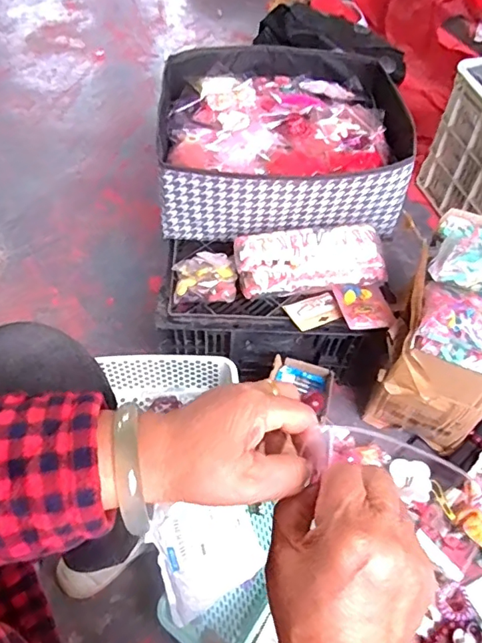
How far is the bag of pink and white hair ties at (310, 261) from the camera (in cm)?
80.1
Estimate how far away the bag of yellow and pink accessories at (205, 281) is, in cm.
80.1
